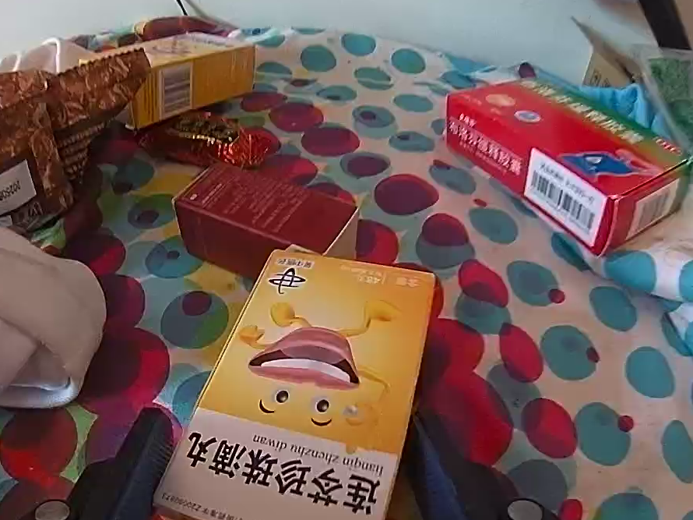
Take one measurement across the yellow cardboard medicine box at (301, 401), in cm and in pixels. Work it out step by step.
Physical size ≈ 4.9 cm
Opposite edges: (212, 374), (407, 434)
Size in the image = sqrt((407 - 212)^2 + (434 - 374)^2) = 204 px
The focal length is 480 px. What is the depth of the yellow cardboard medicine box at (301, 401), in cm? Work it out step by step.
Depth = focal length * physical size / size in the image = 480 * 4.9 / 204 = 11.5 cm
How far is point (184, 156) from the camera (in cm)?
22.4
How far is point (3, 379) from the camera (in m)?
0.120
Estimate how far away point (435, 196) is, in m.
0.201
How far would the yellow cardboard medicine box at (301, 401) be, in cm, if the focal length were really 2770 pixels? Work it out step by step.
Depth = focal length * physical size / size in the image = 2770 * 4.9 / 204 = 66.5 cm
